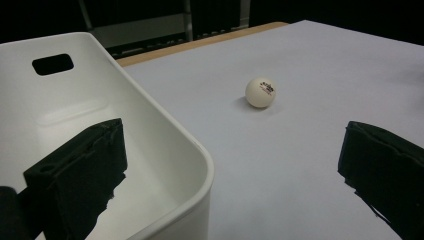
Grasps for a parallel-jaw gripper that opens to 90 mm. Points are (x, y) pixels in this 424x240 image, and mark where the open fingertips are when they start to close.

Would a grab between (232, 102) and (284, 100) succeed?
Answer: Yes

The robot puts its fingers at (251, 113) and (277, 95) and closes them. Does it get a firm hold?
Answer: Yes

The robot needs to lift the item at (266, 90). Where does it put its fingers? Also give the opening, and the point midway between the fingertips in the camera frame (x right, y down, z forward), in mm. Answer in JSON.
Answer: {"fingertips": [[241, 102], [276, 99]], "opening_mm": 49, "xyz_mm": [63, -26, 292]}

